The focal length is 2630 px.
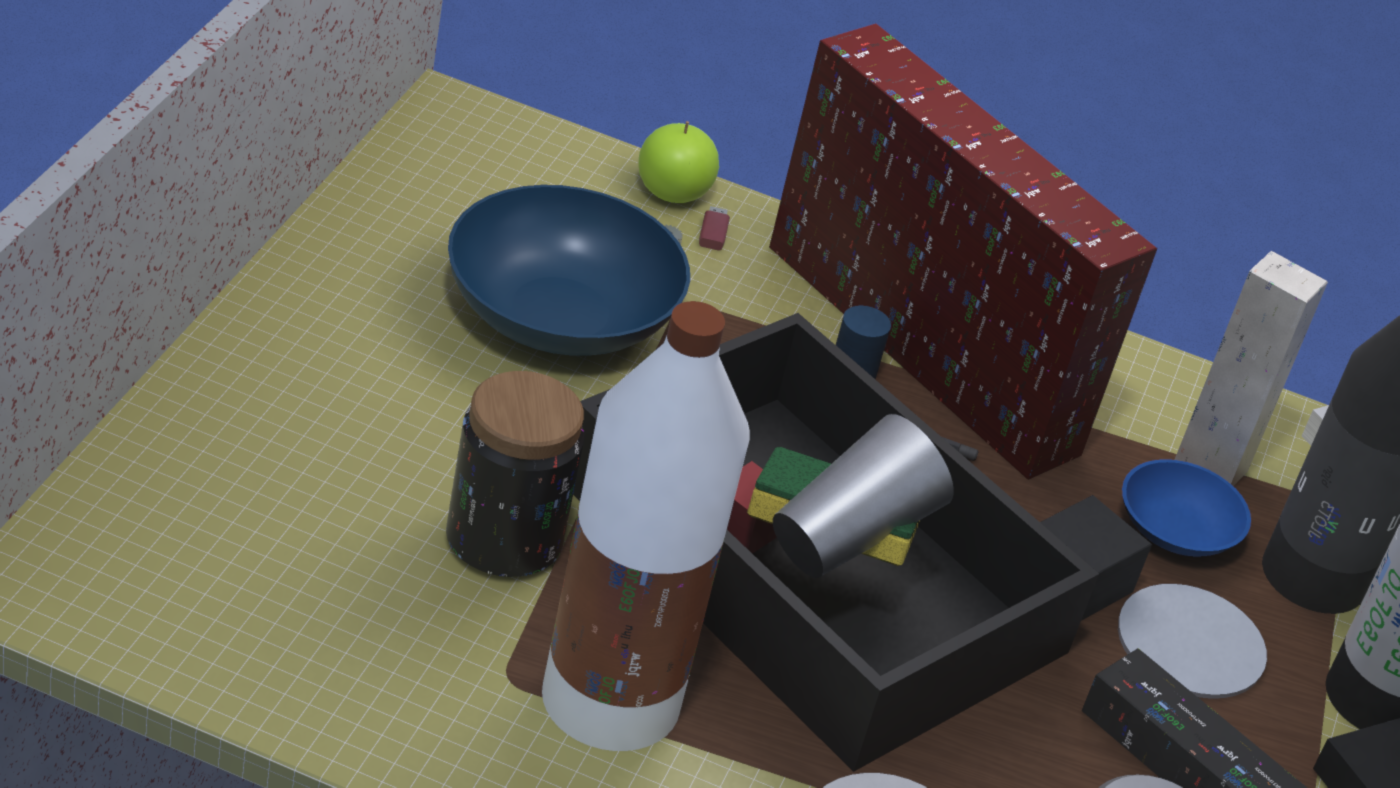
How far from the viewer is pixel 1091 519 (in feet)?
5.884

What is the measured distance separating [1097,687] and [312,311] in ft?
2.031

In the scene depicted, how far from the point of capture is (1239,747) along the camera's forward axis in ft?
5.476

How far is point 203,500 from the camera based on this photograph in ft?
5.654

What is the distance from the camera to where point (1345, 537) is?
1790 mm

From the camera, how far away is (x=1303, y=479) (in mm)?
1802

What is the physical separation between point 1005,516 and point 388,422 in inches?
16.81

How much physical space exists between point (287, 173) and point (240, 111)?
13.5 centimetres

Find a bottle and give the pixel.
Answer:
(647, 540)

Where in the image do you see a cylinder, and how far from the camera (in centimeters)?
(864,336), 190.2 centimeters

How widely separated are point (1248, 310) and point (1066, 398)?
0.140 meters

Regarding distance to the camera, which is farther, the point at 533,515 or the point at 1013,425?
the point at 1013,425

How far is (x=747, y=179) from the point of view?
11.167ft

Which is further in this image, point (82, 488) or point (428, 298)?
point (428, 298)

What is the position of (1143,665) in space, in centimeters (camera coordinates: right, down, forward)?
(28.8, 17.6, 171.0)

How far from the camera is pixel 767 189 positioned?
339.5cm

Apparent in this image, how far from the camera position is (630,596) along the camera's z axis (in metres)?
1.536

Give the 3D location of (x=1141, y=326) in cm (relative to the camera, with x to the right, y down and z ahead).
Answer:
(55.6, -8.5, 331.5)

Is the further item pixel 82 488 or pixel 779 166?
pixel 779 166
